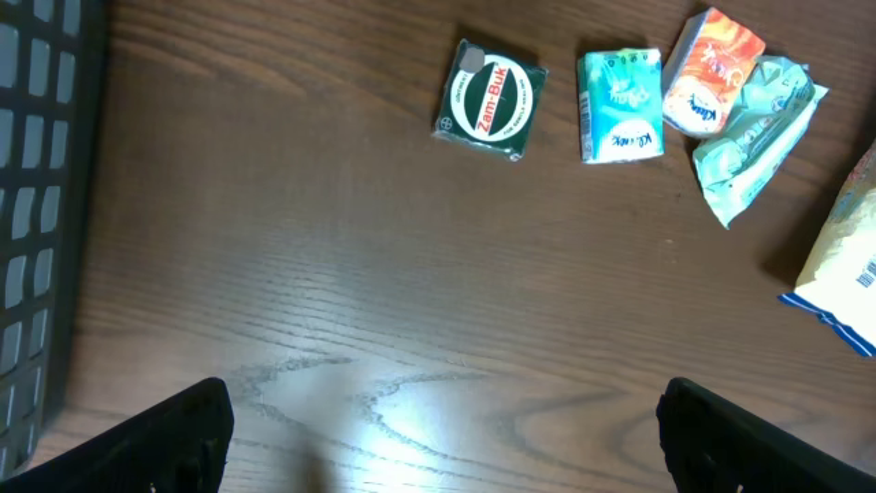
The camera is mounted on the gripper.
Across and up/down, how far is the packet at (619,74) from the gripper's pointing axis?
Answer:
12.0 cm to the right, 4.6 cm up
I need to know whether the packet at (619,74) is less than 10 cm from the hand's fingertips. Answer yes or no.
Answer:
no
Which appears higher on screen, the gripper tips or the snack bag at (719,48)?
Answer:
the snack bag at (719,48)
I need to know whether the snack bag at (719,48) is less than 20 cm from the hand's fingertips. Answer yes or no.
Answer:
no
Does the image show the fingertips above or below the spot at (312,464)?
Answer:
above
